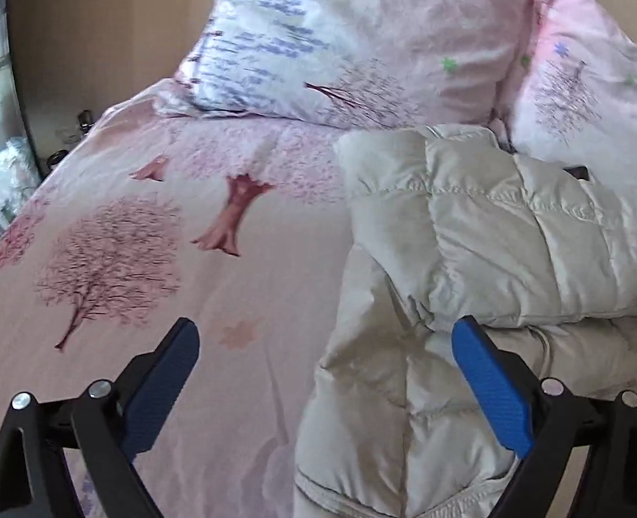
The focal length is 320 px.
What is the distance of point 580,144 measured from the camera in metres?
0.36

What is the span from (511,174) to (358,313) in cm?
19.8

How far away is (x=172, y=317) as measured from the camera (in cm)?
19.9

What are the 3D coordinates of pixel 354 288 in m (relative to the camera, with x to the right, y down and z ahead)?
(0.021, 0.017, 0.186)

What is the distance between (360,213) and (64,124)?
0.72 meters

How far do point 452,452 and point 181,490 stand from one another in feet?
0.48

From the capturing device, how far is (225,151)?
32.6 centimetres

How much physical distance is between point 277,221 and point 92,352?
18.0cm

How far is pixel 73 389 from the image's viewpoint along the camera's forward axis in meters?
0.15

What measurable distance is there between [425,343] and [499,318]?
0.05 m

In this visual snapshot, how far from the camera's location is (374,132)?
28.5 centimetres

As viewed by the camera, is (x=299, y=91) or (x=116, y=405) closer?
(x=116, y=405)

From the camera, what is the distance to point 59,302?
0.18 m

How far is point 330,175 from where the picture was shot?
32.9 cm

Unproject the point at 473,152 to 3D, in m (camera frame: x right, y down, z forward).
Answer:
(0.143, -0.096, 0.263)

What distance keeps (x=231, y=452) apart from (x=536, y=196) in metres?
0.30

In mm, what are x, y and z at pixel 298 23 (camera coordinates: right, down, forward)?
(-26, -273, 306)

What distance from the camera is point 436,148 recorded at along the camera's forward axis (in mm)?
264

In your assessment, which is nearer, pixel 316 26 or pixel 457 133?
pixel 316 26

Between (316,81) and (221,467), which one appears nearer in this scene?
(221,467)

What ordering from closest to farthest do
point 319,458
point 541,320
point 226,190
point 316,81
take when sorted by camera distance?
point 319,458 → point 541,320 → point 226,190 → point 316,81

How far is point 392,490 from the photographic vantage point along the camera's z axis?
13.2cm

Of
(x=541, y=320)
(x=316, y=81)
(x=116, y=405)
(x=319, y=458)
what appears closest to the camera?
(x=116, y=405)
